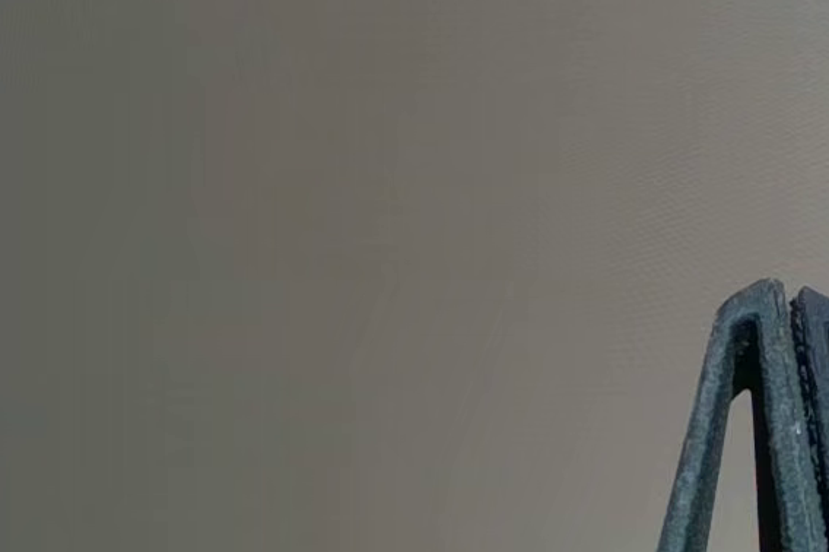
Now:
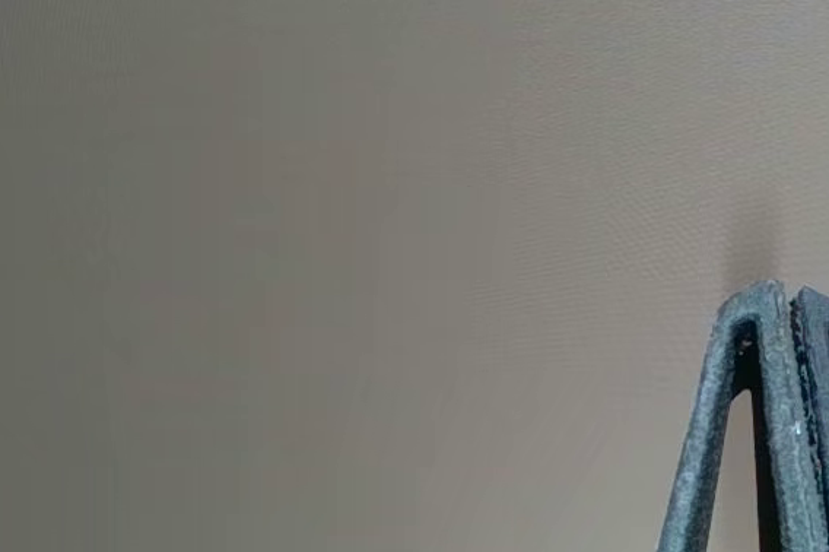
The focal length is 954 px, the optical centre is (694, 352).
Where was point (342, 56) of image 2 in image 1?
[630, 27]
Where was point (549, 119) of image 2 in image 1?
[819, 96]
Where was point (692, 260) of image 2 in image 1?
out of view
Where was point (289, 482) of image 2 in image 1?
[490, 459]
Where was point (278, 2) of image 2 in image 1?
out of view
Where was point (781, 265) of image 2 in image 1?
out of view
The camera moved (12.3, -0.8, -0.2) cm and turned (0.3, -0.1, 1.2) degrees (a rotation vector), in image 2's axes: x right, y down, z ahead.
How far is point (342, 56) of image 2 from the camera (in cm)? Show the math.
Match in image 1: (630, 27)
Lens distortion: small
Without the rotation = (630, 27) rotated by (-0.3, 0.1, -1.2) degrees = (625, 34)
Shift in x = 625 - 342 = 283 px
Pixels from centre = 625 - 694 = -69 px
Depth = (focal length * move right - pixels from centre * move ahead) / shift = (954 * 12.3 - (-69) * (-0.2)) / 283 = (11734.2 - 13.8) / 283 = 11720.4 / 283 = 41.4 cm
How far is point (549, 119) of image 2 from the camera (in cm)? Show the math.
Match in image 1: (819, 96)
Lens distortion: small
Without the rotation = (819, 96) rotated by (-0.3, 0.1, -1.2) degrees = (815, 99)
Shift in x = 815 - 549 = 266 px
Pixels from centre = 815 - 694 = 121 px
Depth = (focal length * move right - pixels from centre * move ahead) / shift = (954 * 12.3 - 121 * (-0.2)) / 266 = (11734.2 - (-24.2)) / 266 = 11758.4 / 266 = 44.2 cm
